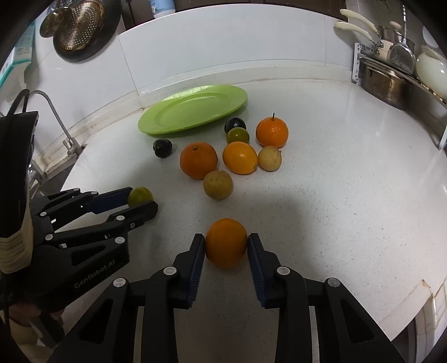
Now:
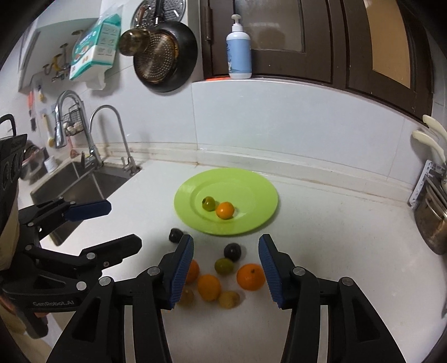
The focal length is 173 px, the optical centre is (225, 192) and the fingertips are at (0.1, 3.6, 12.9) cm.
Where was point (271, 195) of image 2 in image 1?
[239, 91]
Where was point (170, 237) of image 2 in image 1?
[156, 151]
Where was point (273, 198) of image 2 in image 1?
[241, 92]
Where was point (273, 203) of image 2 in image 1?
[242, 96]
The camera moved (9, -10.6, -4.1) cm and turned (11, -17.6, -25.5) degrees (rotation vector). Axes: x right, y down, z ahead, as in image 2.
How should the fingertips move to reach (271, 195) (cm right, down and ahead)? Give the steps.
Match in image 1: (239, 91)
Lens distortion: large, but it mostly cancels out here
Corrected for the turn = (239, 91) rotated by (-11, 17.6, 25.5) degrees = (328, 150)
Disparity in x = 328 − 271 = 57 px
Pixels from centre = 328 − 225 = 103 px
Depth = (focal length × move right − pixels from centre × move ahead) / disparity = (173 × 9 − 103 × (-4.1)) / 57 = (1557 − (-422.3)) / 57 = 1979.3 / 57 = 34.7 cm
Right of the camera ≈ 9.5 cm
Down from the camera ≈ 0.8 cm
From the fingertips = (right, down, depth) − fingertips = (9.5, 0.8, 34.7) − (0.1, 3.6, 12.9) = (9.4, -2.8, 21.8) cm
Between the fingers? no
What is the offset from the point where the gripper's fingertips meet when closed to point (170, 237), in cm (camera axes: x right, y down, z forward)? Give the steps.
Match in image 1: (156, 151)
Lens distortion: too large to triangulate
Depth by eye ≈ 27.1 cm
Right of the camera ≈ -9.3 cm
Down from the camera ≈ 7.6 cm
From the fingertips = (right, down, depth) − fingertips = (-9.3, 7.6, 27.1) − (0.1, 3.6, 12.9) = (-9.4, 4.0, 14.2) cm
Between the fingers? no
